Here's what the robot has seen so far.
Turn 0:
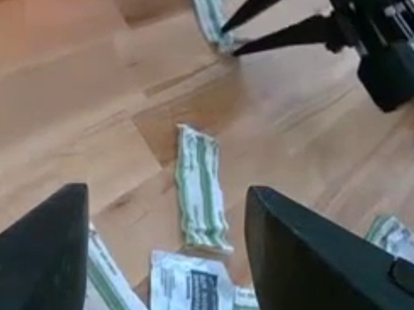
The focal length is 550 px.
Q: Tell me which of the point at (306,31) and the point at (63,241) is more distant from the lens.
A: the point at (306,31)
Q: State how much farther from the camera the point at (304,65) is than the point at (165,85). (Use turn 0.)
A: 12.3 centimeters
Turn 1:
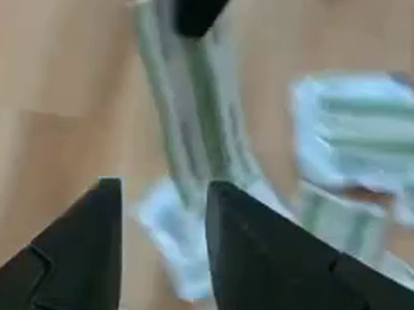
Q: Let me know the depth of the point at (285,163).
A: 24.4 centimeters
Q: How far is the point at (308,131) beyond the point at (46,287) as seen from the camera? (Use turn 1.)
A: 18.5 centimeters
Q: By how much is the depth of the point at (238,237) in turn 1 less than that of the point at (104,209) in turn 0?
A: 21.7 centimeters
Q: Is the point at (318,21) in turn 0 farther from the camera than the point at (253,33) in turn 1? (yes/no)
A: yes
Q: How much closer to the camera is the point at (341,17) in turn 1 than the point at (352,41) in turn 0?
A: 11.0 centimeters
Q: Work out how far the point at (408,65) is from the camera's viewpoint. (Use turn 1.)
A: 27.3 centimeters
